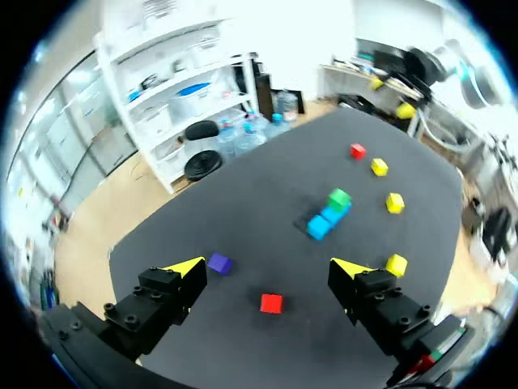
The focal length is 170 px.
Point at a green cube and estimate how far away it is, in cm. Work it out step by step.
Location: (338, 198)
Opposite edges: (330, 207), (345, 192)
Size in pixels = √((345 − 330)² + (207 − 192)²) = 21 px
True size ≈ 4.0 cm
Depth = focal length × true size / size in pixels = 170 × 4.0 / 21 = 32.4 cm
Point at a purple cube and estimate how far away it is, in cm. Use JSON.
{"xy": [220, 263], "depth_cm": 28.3}
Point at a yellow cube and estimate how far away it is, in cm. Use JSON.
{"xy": [394, 200], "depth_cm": 30.8}
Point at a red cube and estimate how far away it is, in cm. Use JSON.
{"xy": [270, 301], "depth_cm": 23.3}
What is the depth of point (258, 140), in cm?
123.7
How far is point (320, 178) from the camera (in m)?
0.42
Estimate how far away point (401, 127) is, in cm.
165.3
